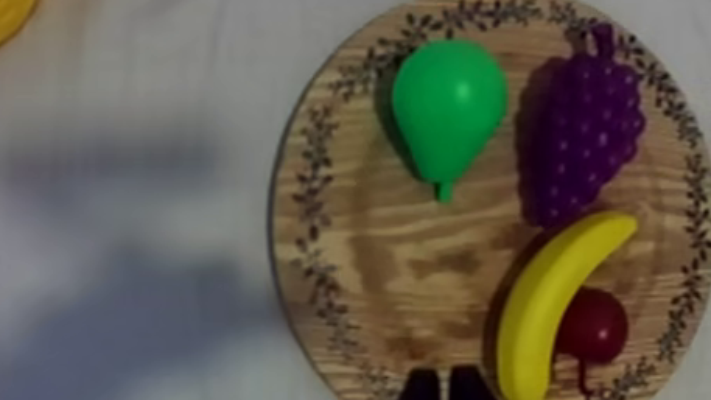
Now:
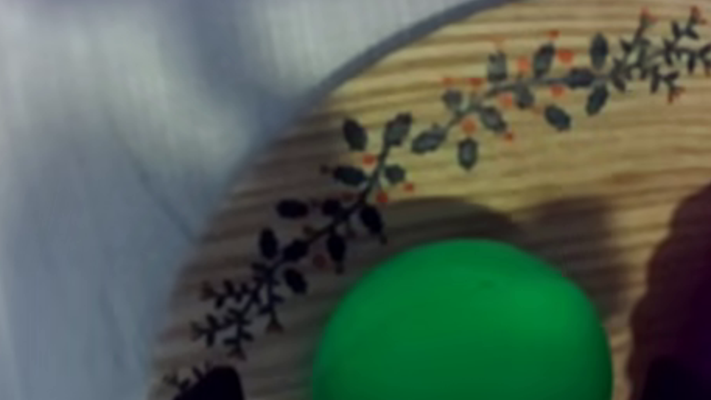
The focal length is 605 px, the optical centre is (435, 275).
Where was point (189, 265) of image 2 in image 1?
[336, 55]
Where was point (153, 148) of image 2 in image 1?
[322, 18]
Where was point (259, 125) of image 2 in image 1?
[368, 17]
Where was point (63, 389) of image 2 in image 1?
[234, 123]
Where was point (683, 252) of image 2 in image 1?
[535, 91]
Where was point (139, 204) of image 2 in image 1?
[310, 38]
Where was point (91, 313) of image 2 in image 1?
[269, 83]
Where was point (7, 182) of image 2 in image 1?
[242, 19]
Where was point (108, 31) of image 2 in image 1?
out of view
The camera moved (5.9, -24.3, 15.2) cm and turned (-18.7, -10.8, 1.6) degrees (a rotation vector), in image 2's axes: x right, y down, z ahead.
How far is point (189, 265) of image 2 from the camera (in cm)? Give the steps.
In image 1: (336, 55)
Lens distortion: too large to triangulate
Depth by eye ≈ 14.8 cm
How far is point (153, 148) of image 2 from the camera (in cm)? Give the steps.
In image 1: (322, 18)
Lens distortion: too large to triangulate
Depth by eye ≈ 14.8 cm
